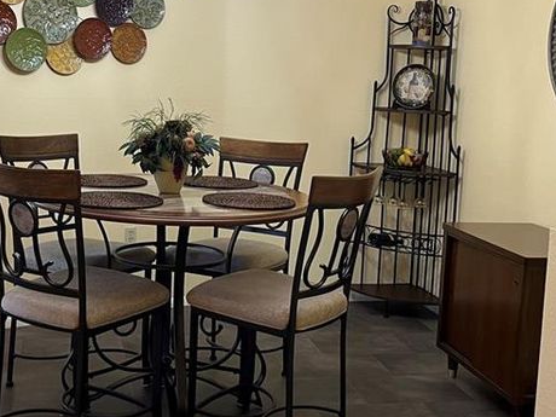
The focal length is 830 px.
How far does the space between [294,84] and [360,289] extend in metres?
1.23

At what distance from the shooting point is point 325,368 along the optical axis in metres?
3.92

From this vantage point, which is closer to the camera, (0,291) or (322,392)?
(0,291)

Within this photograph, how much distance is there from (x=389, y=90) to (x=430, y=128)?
1.12 feet

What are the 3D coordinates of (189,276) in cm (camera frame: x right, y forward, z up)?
(-51, 476, -39)

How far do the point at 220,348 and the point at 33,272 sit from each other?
1.09m

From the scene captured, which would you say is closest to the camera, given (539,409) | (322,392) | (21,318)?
(539,409)

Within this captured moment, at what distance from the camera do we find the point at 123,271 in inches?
135

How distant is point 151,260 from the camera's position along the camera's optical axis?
3272 mm

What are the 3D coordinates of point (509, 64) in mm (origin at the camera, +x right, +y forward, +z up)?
(1167, 4291, 731)

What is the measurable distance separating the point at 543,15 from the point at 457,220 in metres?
1.33

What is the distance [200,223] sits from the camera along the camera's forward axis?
2.79 metres

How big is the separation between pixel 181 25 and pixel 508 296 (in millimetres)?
2249

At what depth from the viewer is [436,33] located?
4.84 metres

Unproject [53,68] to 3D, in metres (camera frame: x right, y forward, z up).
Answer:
(-1.15, 4.14, 0.72)

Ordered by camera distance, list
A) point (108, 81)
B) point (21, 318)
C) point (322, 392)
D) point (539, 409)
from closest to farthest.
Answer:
point (539, 409)
point (21, 318)
point (322, 392)
point (108, 81)

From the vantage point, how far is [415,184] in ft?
16.3

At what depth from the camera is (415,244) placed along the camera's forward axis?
4950mm

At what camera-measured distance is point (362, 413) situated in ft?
11.2

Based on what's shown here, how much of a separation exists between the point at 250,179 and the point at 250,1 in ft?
4.11

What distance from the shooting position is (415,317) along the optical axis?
479 centimetres

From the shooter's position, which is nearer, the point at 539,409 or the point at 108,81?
the point at 539,409

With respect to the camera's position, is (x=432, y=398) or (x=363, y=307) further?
(x=363, y=307)
